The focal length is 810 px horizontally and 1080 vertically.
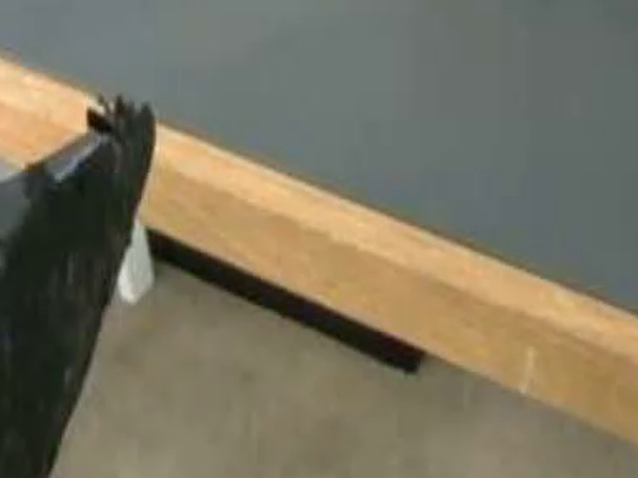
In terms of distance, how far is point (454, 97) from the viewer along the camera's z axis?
0.306 metres

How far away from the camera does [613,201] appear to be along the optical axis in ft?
0.869

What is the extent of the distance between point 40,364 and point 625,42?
28.2 centimetres

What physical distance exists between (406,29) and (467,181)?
83mm

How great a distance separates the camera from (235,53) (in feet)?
1.087

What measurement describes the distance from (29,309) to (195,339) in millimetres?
1311

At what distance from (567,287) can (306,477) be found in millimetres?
997

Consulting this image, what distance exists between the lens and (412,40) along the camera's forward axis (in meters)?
0.333

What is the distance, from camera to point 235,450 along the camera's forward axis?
49.30 inches

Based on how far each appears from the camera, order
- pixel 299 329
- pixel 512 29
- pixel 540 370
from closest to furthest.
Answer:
1. pixel 540 370
2. pixel 512 29
3. pixel 299 329

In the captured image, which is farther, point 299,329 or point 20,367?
point 299,329

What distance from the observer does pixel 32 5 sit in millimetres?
365

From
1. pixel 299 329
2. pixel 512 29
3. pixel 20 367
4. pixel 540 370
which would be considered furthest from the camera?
pixel 299 329

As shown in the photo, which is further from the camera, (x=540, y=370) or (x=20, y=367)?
(x=540, y=370)

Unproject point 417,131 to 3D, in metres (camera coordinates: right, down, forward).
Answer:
(0.037, -0.029, 0.294)

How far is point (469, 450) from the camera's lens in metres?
1.212

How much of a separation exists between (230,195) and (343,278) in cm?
4.6

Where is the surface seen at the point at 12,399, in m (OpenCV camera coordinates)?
(-0.034, 0.013, 0.097)

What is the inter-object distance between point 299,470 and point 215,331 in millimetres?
270

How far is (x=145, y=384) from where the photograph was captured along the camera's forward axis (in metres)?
1.344

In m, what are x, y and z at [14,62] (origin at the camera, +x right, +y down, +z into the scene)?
(-0.122, -0.054, 0.340)

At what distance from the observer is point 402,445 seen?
48.35 inches
